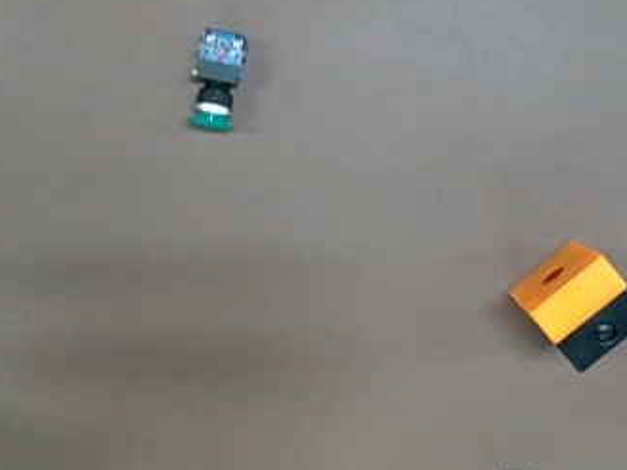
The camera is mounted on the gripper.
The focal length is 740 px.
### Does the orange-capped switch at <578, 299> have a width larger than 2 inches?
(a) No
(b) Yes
b

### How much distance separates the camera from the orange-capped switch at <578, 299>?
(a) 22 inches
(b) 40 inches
a

